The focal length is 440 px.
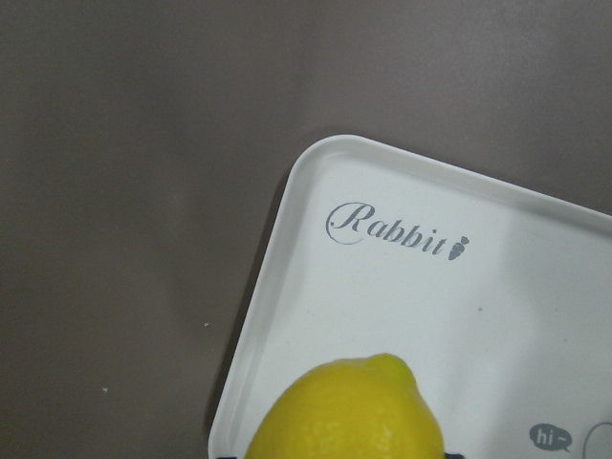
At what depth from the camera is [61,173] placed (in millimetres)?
259

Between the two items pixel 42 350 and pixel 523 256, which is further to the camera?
pixel 523 256

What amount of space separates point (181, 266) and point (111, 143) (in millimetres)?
83

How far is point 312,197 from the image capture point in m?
0.268

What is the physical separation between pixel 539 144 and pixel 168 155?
23.0cm

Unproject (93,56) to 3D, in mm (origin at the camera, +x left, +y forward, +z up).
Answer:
(125, 261, 103)

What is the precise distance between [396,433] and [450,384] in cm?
16.5

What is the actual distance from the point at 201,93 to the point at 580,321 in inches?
10.82

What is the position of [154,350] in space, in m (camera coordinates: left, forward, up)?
(0.090, 0.263, -0.070)

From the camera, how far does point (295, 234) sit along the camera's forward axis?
0.266m

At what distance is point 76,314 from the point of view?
260 millimetres

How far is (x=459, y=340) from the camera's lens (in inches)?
10.82

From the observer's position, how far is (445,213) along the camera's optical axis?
0.274 m

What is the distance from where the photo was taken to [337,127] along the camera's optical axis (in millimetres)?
271

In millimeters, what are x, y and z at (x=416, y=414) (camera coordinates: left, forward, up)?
(-34, 137, -56)

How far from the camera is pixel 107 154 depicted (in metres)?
0.261

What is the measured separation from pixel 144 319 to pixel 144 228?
0.178 ft

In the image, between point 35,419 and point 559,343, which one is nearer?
point 35,419

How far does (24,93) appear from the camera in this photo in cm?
25.8

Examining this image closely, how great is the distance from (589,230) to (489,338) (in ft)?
0.306
